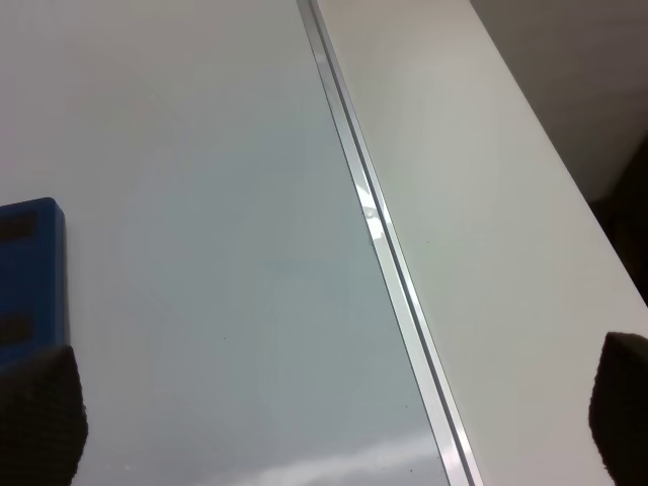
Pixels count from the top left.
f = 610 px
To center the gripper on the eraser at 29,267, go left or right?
left
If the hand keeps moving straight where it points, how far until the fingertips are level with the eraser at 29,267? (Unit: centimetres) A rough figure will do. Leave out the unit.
25
